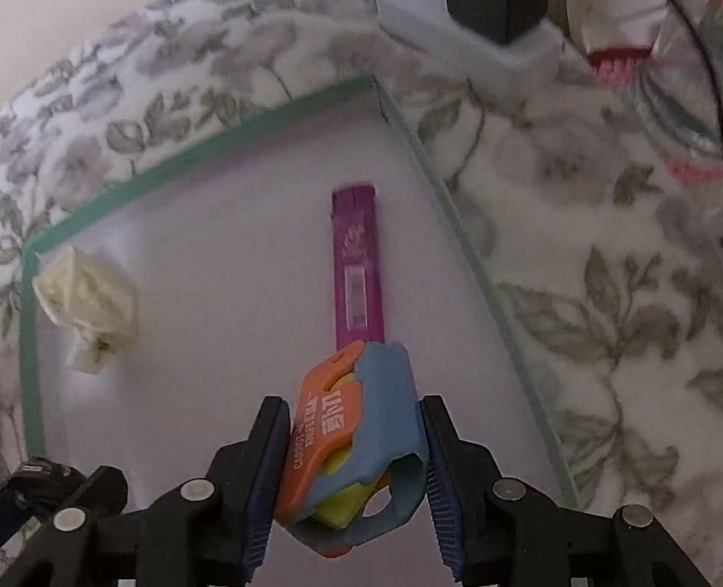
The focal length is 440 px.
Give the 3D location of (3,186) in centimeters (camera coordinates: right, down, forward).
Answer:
(-31.7, -9.6, 28.2)

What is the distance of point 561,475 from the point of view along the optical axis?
0.424 feet

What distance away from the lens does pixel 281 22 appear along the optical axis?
10.52 inches

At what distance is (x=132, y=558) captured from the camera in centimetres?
6.0

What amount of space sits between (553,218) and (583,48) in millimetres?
137

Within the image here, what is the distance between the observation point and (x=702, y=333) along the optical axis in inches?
6.02

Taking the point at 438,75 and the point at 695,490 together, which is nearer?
the point at 695,490

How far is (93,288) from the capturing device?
0.586ft

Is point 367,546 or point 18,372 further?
point 18,372

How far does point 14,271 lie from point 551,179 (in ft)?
1.148

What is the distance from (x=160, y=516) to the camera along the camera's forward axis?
65mm

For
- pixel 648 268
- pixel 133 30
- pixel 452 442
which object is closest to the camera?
pixel 452 442

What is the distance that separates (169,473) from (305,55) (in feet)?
0.831

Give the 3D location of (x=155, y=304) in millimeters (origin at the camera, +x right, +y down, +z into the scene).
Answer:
(-105, 5, 205)

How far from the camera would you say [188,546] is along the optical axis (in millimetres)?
60

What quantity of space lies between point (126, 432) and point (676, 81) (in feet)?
1.182

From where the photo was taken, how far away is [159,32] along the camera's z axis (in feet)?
0.983
